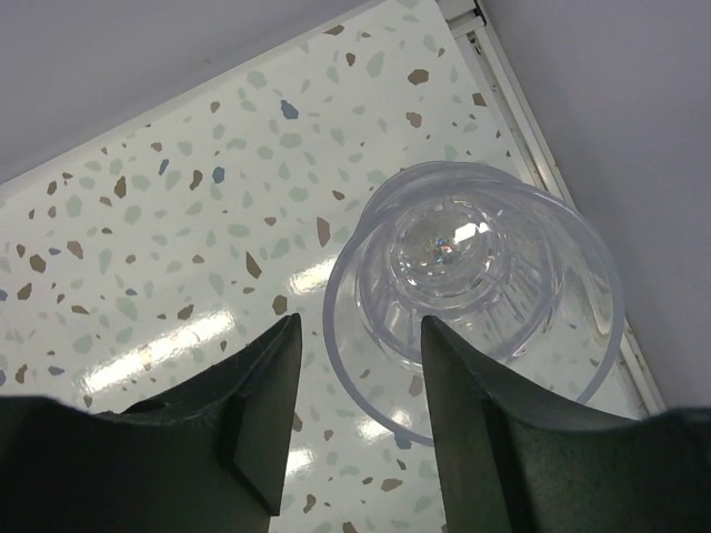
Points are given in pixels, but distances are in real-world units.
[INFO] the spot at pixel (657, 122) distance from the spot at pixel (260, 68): 33.0 centimetres.
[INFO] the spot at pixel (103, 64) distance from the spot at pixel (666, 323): 51.8 centimetres.
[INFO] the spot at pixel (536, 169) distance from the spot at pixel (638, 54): 13.9 centimetres.
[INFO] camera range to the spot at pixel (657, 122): 29.6 centimetres.
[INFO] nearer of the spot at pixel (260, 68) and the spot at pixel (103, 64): The spot at pixel (103, 64).
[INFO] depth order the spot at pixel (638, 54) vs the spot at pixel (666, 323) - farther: The spot at pixel (666, 323).
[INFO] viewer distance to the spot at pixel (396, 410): 41.4 centimetres.
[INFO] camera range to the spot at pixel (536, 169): 41.8 centimetres.
